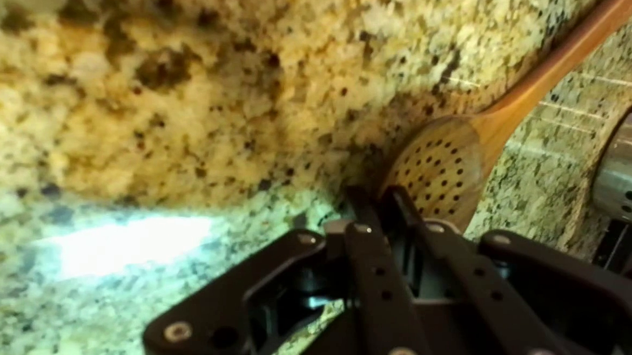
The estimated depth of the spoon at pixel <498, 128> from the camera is 201 mm.
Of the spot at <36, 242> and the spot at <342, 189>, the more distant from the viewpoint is the spot at <342, 189>.
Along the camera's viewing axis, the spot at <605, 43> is 260 mm out.
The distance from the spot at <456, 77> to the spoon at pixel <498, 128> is 37 mm.
